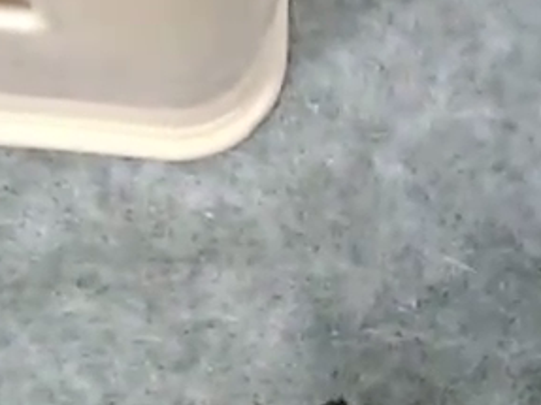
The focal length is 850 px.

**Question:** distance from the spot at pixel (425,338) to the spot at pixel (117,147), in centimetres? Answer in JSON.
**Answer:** {"value_cm": 5.8}

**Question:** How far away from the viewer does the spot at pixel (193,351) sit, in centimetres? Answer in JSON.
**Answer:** {"value_cm": 13.8}

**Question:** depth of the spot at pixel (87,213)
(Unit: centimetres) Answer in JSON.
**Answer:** {"value_cm": 14.1}

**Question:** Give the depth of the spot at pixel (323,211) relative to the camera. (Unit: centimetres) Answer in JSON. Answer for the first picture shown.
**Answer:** {"value_cm": 14.3}

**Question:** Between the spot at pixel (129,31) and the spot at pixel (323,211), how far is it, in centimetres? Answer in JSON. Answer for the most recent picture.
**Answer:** {"value_cm": 5.8}

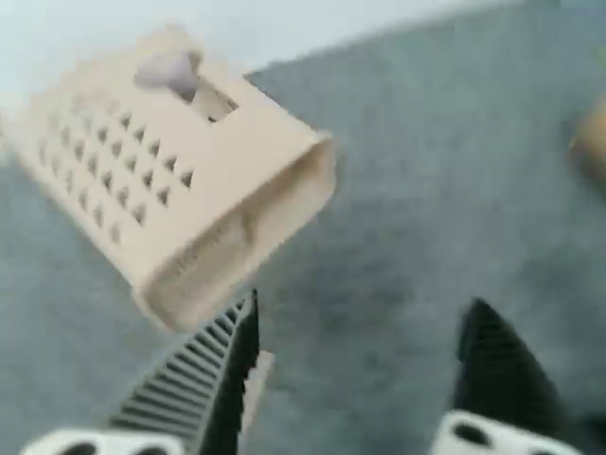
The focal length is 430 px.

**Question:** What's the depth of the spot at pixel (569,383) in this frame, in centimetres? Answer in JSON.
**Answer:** {"value_cm": 22.0}

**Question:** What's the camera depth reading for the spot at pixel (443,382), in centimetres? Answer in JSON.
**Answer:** {"value_cm": 22.4}

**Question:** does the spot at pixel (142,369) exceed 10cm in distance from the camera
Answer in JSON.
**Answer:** {"value": true}

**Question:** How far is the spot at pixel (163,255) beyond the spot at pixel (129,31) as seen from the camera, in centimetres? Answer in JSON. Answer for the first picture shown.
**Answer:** {"value_cm": 4.8}

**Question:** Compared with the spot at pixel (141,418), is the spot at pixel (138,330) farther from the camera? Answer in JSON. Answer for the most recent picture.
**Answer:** {"value": true}

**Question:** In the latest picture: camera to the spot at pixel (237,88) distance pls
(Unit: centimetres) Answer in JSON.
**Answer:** {"value_cm": 24.9}

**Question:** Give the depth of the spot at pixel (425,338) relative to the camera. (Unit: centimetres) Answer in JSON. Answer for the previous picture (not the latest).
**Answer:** {"value_cm": 14.1}

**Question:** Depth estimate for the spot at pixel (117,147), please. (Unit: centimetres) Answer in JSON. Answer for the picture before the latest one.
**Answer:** {"value_cm": 14.0}

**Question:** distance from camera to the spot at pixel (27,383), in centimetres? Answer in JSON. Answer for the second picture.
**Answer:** {"value_cm": 26.6}

